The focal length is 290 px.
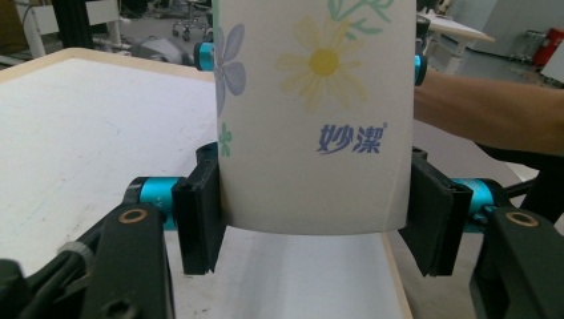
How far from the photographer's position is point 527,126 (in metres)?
0.291

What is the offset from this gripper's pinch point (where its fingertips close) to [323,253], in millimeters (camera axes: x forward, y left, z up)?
(136, -26, -74)

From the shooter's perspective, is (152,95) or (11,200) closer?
(11,200)

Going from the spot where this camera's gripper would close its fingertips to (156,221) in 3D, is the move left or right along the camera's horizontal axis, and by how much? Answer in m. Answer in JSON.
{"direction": "left", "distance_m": 0.035}

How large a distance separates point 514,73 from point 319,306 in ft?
16.527

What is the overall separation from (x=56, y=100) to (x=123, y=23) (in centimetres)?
330.2

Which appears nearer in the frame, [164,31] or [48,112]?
[48,112]

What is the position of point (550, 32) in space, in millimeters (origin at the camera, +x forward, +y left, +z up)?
(4286, -3993, 1890)

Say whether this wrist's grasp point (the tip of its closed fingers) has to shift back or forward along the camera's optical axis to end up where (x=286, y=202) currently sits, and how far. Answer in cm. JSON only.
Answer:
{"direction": "back", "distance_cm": 5.2}

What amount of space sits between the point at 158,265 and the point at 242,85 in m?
0.038

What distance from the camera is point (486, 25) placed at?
13.996 ft

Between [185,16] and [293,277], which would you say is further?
[185,16]

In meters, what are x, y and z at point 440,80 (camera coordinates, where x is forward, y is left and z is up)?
(0.296, -0.164, 0.081)

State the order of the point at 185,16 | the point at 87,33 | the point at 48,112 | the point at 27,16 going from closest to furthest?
the point at 48,112 → the point at 87,33 → the point at 27,16 → the point at 185,16

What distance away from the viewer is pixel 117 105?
400 millimetres

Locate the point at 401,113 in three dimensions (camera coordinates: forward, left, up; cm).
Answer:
(6.1, -2.5, 1.0)

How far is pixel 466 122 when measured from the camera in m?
0.303

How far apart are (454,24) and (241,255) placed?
314.3cm

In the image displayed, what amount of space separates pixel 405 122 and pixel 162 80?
20.09 inches

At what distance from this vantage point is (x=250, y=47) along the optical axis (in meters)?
0.059

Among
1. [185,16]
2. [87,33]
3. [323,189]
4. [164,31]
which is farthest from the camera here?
[185,16]

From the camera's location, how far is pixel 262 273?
22.4 centimetres

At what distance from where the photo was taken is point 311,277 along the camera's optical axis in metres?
0.228

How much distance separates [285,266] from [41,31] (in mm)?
2197

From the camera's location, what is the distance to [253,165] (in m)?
0.063

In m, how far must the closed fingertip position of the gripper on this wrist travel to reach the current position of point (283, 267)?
0.142

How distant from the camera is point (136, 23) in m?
3.161
